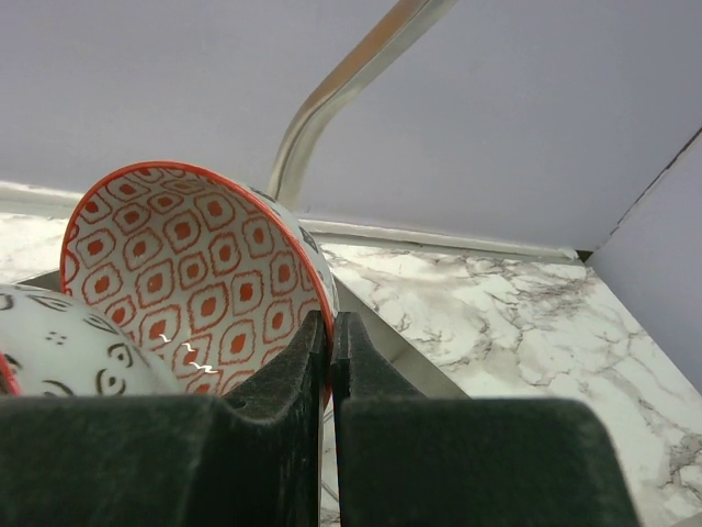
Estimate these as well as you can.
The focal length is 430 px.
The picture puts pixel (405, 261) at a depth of 16 in.
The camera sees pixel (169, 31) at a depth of 11 in.
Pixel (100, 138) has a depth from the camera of 13 in.
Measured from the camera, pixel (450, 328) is 14 in away.
